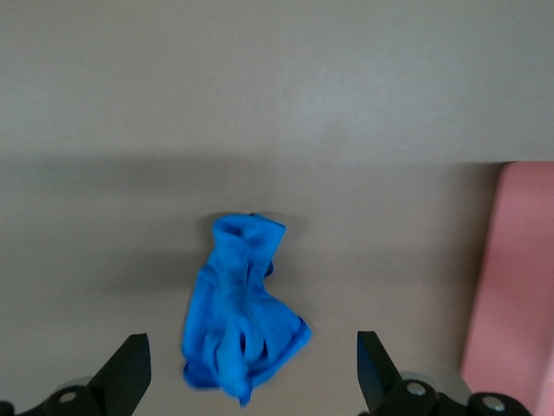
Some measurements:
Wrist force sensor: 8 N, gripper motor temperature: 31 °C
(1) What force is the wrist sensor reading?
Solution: The wrist force sensor reads 8 N.
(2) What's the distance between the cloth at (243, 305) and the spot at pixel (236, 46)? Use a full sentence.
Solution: The direct distance between the cloth at (243, 305) and the spot at pixel (236, 46) works out to 7.5 in.
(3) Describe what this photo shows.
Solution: A crumpled blue cloth lies on a plain grey surface, with soft shadows around it. Two black gripper fingers reach in from the bottom edge, and part of a pink object shows on the right.
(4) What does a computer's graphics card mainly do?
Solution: It produces the images that are shown on the screen.
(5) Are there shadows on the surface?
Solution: Yes, there are.
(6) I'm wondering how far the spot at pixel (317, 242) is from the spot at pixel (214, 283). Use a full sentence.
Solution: distance from the spot at pixel (214, 283) to the spot at pixel (317, 242) is roughly 3.6 in
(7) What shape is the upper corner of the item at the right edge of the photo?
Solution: Slightly rounded
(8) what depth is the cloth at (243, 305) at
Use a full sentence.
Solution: Seen from the camera, the cloth at (243, 305) lies at a depth of 10.1 in.
